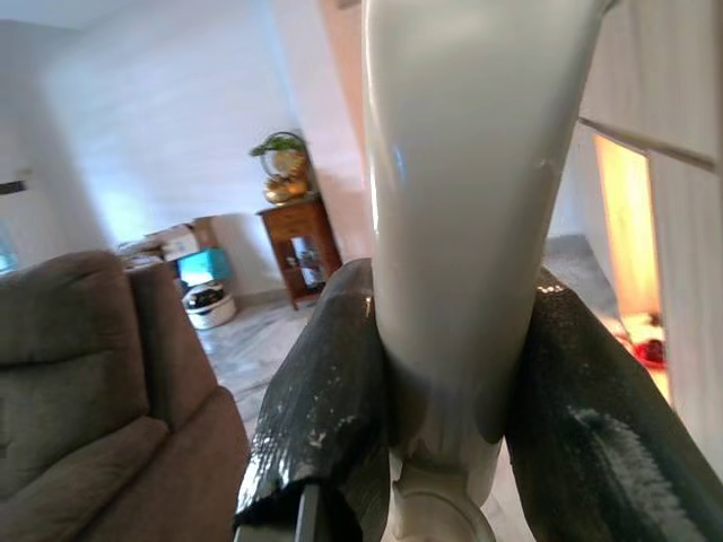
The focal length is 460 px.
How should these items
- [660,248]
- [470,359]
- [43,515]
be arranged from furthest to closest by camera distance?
[660,248] > [43,515] > [470,359]

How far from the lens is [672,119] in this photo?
902 millimetres

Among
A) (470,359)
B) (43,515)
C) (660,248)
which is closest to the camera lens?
(470,359)

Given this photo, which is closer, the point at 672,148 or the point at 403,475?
the point at 403,475

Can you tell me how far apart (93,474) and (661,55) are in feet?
4.57

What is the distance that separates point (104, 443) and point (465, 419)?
109.1 centimetres

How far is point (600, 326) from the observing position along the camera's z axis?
60 millimetres

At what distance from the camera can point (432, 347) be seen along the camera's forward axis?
0.06 m

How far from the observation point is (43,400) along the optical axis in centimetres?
96.4

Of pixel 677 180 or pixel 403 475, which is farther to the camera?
pixel 677 180

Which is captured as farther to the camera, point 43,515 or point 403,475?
point 43,515

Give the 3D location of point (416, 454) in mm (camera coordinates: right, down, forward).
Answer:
(8, 30, 72)

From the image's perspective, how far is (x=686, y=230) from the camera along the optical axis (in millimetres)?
890

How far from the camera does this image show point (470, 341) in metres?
0.06

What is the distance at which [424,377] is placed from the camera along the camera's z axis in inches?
2.55

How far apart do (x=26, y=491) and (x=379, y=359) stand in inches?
43.84

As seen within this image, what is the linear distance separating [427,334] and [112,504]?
106.9cm

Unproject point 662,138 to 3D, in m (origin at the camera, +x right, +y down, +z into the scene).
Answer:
(0.630, -0.266, 0.963)

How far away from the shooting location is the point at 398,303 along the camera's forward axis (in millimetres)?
61

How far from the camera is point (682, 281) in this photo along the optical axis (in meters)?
0.94

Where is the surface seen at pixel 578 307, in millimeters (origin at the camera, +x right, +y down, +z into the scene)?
(30, 6, 64)

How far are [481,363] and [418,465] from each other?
0.074 ft

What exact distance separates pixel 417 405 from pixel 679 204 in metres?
1.05
